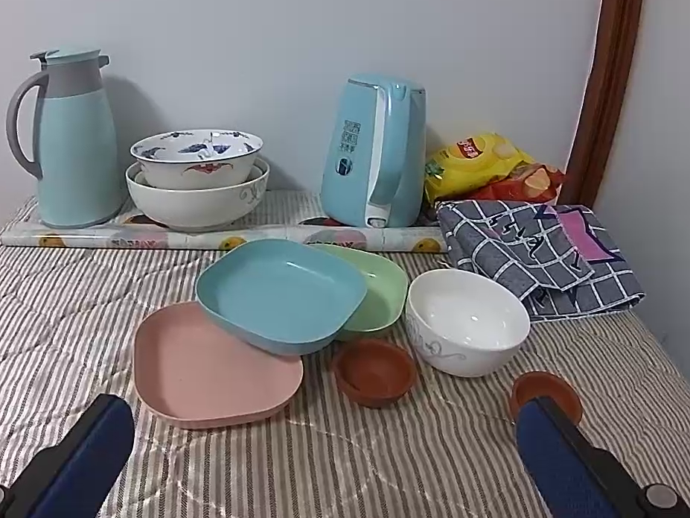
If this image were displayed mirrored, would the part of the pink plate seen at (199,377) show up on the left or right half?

right

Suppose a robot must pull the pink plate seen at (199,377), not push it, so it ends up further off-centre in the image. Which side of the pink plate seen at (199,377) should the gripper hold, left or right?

left

